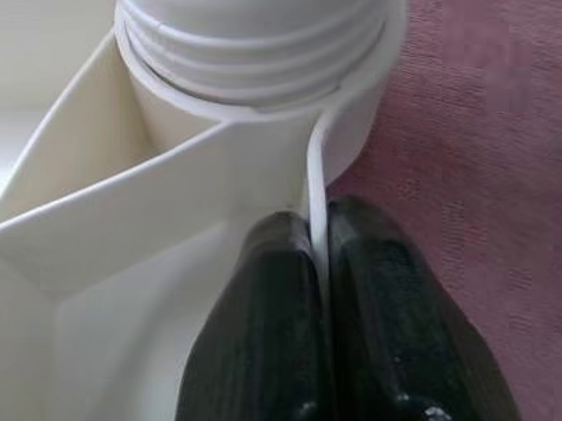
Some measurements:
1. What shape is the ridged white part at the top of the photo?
Round, like a cylinder
2. Is it the case that the spot at pixel (64,365) lies farther from the camera than the threaded corner socket at (353,101)? Return a boolean.
True
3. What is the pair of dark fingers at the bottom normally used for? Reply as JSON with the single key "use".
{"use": "gripping and holding objects"}
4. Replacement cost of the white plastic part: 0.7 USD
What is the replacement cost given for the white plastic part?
0.7 USD
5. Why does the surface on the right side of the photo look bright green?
The surface on the right isn't green; it is a dull pinkish red.
